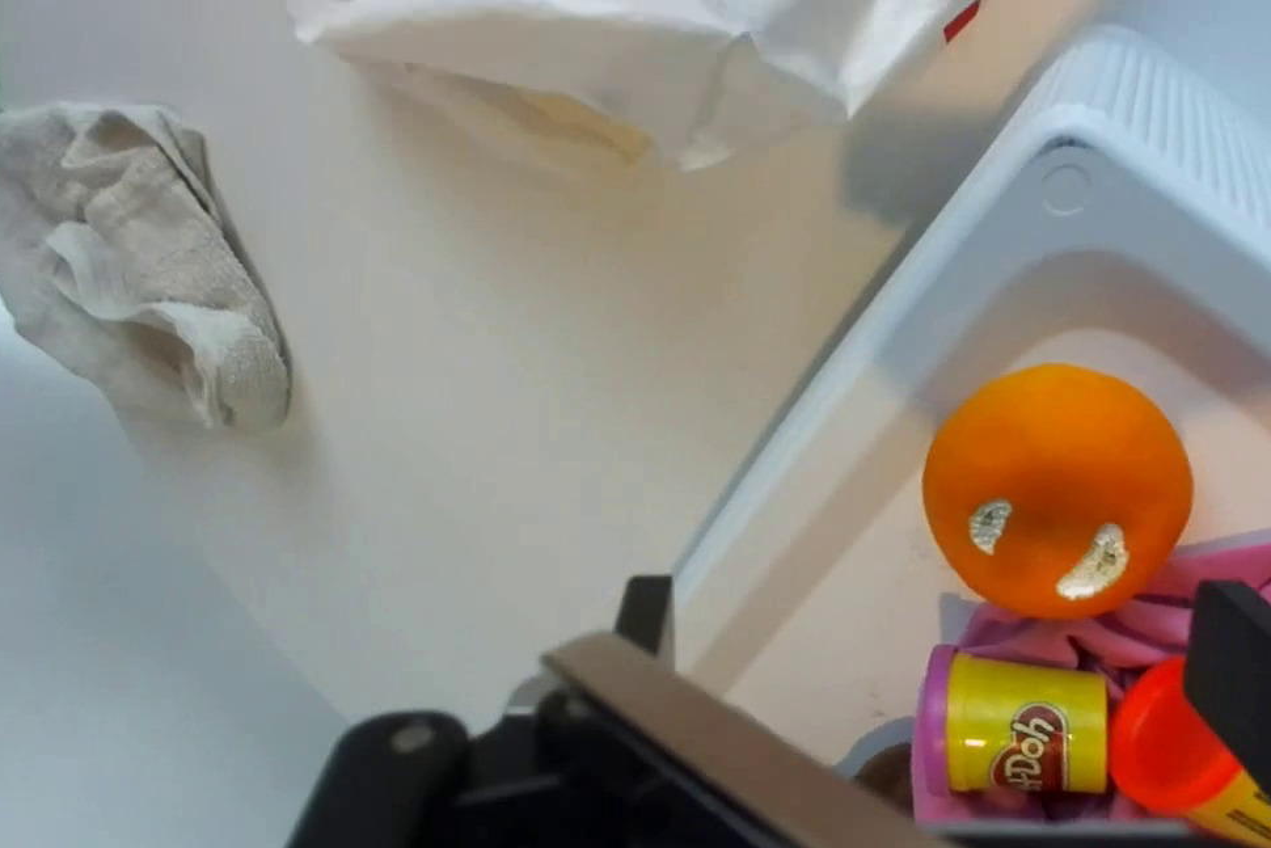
Is the yellow Play-Doh can at (1030, 725) thinner than 0.03 metres in width? (Y/N) Answer: N
which way must the orange ball at (1058, 485) travel sideways to end up centred in the photo? Answer: left
The camera is staying still. Which way should the yellow Play-Doh can at (1030, 725) move so it's centred from side to side in the photo? Answer: left
